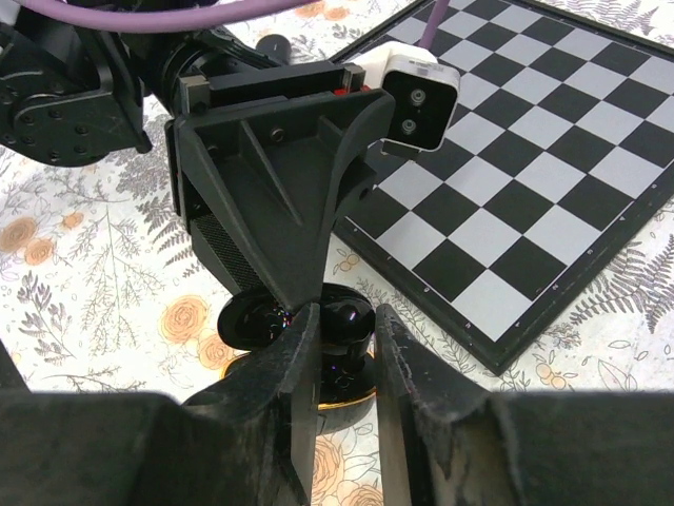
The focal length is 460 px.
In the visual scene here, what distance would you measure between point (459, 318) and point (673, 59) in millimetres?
296

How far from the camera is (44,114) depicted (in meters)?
0.226

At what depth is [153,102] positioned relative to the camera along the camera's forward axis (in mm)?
507

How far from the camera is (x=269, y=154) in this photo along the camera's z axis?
18.7 centimetres

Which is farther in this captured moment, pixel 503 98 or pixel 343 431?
pixel 503 98

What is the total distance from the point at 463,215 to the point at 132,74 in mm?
224

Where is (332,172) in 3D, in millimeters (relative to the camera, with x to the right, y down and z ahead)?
(-2, -32, 180)

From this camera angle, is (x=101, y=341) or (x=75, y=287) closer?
(x=101, y=341)

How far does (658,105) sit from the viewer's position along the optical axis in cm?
34.1

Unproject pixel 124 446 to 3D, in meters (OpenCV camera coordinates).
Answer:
(-0.015, 0.013, 0.032)

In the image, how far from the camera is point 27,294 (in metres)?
0.390

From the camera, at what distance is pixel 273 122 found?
186 mm

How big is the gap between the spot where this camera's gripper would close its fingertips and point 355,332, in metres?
0.007

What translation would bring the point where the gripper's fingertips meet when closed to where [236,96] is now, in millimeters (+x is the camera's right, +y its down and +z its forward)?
(-45, -84, 39)

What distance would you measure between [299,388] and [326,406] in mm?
70

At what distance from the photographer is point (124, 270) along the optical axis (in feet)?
1.257

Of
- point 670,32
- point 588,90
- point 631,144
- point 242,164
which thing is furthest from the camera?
point 670,32

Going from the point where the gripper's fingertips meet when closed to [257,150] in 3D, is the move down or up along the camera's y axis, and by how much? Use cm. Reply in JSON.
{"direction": "up", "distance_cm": 5.9}

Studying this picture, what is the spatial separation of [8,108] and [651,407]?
10.88 inches

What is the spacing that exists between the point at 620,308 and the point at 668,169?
11.0 centimetres

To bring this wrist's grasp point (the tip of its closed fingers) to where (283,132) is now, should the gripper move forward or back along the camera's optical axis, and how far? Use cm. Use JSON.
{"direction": "forward", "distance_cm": 4.1}

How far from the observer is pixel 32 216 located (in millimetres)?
443

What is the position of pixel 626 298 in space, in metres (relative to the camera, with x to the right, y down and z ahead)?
(0.187, 0.030, 0.287)

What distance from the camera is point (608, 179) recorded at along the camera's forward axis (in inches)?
12.37

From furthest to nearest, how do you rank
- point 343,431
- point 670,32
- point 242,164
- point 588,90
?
point 670,32 > point 588,90 > point 343,431 > point 242,164

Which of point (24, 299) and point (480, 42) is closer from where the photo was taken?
point (24, 299)

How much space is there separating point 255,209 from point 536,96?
0.304 m
